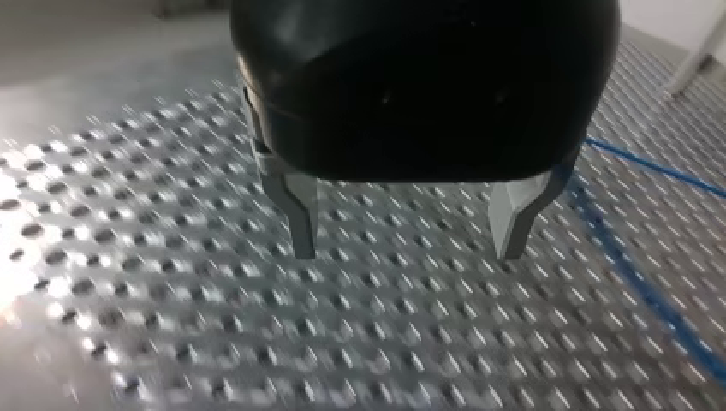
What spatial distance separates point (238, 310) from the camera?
0.676 ft

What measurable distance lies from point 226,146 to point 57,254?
4.07 inches

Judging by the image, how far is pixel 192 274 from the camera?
214mm

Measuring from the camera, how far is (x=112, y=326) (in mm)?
190

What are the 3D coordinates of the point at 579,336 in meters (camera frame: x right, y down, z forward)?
(0.093, 0.051, 0.232)

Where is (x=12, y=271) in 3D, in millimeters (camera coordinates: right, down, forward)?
(-136, 19, 198)

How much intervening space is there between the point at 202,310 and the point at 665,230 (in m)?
0.262

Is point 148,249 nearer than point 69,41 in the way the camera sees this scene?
Yes

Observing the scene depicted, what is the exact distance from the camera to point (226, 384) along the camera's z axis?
183 mm

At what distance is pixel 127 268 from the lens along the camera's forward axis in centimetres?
21.0

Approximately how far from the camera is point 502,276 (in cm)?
25.1

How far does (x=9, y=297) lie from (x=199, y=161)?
10.7 cm

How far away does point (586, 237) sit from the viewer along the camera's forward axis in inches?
11.31

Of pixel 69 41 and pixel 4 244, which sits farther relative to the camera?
pixel 69 41

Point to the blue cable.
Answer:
[637,278]

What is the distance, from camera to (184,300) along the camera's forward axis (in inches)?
8.05

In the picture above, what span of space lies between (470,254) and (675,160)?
0.216m

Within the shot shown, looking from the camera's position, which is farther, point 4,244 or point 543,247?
point 543,247
